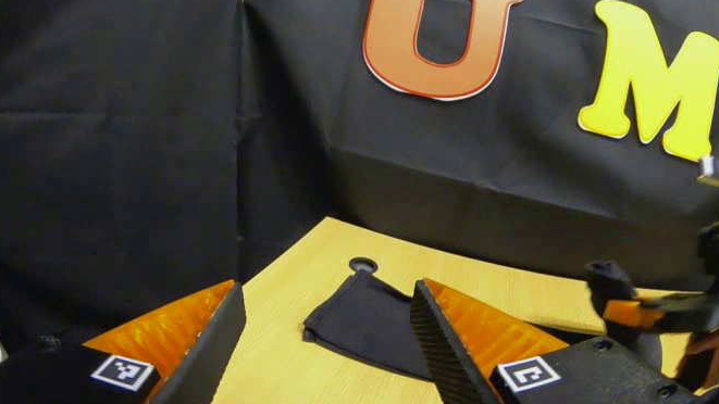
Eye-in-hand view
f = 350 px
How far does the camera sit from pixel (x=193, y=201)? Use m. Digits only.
0.719

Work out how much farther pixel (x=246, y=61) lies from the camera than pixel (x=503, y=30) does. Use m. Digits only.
0.148

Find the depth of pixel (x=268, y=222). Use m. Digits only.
0.850

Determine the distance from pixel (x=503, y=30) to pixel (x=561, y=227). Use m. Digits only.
0.433

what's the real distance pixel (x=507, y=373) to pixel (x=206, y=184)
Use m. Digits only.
0.760

